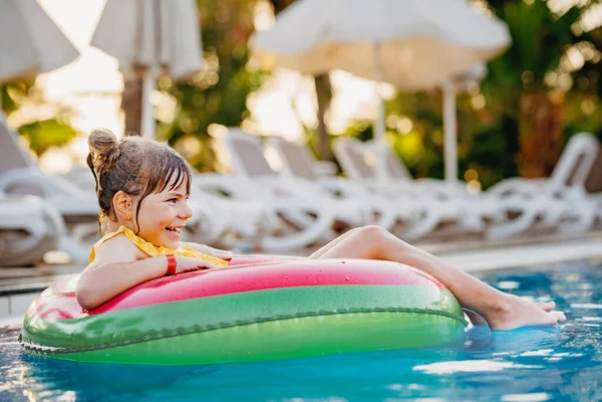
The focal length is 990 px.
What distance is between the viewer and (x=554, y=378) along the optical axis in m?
3.24

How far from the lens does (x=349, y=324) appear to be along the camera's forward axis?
3719 mm

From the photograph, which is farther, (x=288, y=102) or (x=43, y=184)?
(x=288, y=102)

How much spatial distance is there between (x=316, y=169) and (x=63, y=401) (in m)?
9.98

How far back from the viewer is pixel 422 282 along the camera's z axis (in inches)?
153

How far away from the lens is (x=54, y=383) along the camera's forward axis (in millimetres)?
3387

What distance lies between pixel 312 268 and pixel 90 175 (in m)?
5.76

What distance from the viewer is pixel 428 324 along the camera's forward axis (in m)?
3.88

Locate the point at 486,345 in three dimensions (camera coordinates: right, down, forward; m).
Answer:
(0.74, 0.57, 3.94)

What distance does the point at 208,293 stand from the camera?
3.61 metres

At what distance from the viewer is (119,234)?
367 centimetres

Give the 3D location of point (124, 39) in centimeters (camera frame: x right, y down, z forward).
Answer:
(-170, -156, 955)

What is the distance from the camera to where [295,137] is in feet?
84.4

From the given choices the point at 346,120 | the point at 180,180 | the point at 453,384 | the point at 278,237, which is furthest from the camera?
the point at 346,120

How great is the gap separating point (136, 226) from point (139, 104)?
12256mm

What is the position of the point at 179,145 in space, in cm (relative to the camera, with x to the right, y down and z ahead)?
(-266, -121, 2153)

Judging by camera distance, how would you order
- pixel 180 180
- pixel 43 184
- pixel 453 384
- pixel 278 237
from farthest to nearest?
pixel 278 237 → pixel 43 184 → pixel 180 180 → pixel 453 384

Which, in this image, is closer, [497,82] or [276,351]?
[276,351]

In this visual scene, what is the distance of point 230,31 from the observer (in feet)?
69.9

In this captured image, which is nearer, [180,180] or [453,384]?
[453,384]

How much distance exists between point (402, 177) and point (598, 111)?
34.6ft

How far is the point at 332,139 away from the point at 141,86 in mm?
7756

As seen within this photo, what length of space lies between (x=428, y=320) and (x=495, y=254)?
541cm
